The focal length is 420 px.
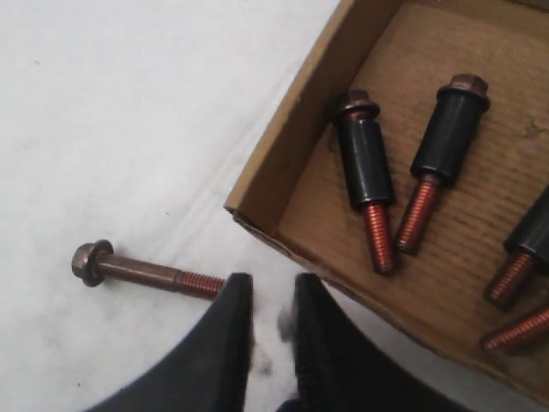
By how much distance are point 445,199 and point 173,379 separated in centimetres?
13.5

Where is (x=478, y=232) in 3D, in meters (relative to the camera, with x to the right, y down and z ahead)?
(0.078, 0.017, 0.163)

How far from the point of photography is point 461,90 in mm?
164

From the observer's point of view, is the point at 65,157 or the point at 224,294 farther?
the point at 65,157

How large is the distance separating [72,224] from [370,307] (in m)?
0.143

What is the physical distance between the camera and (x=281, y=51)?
0.211 m

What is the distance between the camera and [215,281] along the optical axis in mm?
172

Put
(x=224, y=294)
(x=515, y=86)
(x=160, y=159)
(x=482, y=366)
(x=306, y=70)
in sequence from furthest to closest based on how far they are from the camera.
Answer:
(x=160, y=159) → (x=515, y=86) → (x=306, y=70) → (x=482, y=366) → (x=224, y=294)

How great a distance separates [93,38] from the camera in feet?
0.779

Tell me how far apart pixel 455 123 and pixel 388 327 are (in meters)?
0.082

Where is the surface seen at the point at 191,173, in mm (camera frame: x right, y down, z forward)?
(-39, -7, 198)

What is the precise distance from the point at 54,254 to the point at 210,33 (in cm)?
13.4

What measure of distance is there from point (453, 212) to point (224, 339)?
119 mm

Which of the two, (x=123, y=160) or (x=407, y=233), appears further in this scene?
(x=123, y=160)

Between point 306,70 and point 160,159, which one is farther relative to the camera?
point 160,159

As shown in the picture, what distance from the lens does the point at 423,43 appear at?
0.193 metres

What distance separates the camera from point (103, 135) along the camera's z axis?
0.704 feet

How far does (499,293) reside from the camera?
0.485 feet

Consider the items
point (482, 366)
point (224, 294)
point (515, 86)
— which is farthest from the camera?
point (515, 86)

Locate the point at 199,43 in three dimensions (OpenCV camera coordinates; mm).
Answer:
(-40, -76, 222)

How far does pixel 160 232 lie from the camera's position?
0.191 meters

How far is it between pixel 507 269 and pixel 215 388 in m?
0.124

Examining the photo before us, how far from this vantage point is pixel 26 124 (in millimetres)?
226
